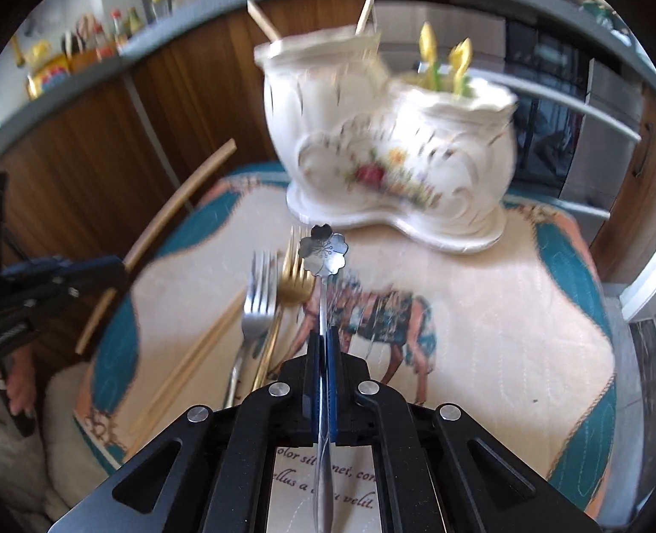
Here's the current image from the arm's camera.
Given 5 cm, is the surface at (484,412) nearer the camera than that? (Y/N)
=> N
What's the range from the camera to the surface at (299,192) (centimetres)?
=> 22.8 cm
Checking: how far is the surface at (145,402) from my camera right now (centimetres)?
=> 14.2 cm
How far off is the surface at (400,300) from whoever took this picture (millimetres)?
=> 172 mm
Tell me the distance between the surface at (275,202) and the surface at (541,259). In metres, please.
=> 0.259 m
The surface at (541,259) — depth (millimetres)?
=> 166 mm
